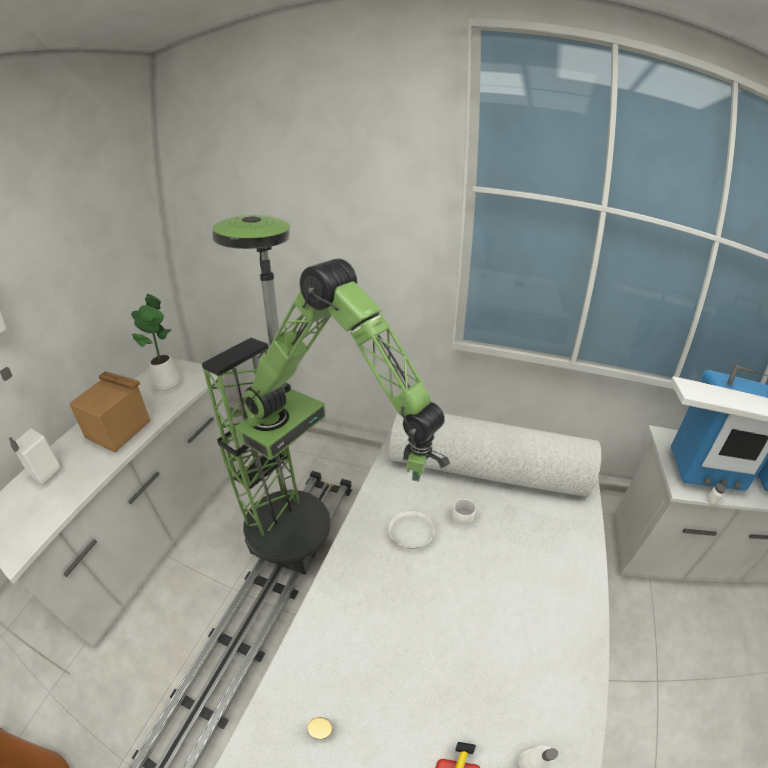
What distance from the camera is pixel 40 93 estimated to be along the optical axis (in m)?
1.296

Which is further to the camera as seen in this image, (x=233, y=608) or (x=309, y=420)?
(x=233, y=608)

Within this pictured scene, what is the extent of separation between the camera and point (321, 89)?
6.241ft

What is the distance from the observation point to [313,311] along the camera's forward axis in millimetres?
1098

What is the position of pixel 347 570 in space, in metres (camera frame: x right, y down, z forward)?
(-0.131, 0.670, 1.324)

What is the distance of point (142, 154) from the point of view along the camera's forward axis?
2.281 meters

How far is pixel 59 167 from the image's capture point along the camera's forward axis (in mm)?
1665

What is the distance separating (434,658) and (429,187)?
87.62 inches

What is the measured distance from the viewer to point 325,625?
3.718 feet

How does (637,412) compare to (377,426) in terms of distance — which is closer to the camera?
(637,412)

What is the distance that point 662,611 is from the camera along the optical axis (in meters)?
1.668

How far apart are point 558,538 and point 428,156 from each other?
202.0cm

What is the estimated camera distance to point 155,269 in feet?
9.063

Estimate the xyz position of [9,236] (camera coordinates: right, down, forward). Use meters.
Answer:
(-2.193, -0.864, 1.484)

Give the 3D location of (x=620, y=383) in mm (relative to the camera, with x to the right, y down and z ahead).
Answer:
(1537, -3, 2283)

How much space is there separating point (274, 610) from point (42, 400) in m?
1.991

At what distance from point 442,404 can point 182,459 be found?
5.829 ft

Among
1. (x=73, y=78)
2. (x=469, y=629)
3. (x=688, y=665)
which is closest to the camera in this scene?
(x=469, y=629)

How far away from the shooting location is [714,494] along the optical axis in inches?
55.88

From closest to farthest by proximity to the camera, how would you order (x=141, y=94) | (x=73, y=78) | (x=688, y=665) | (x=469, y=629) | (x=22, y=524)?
(x=469, y=629)
(x=22, y=524)
(x=688, y=665)
(x=73, y=78)
(x=141, y=94)

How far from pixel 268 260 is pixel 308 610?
1.310 m

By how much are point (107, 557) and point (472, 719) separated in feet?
6.127
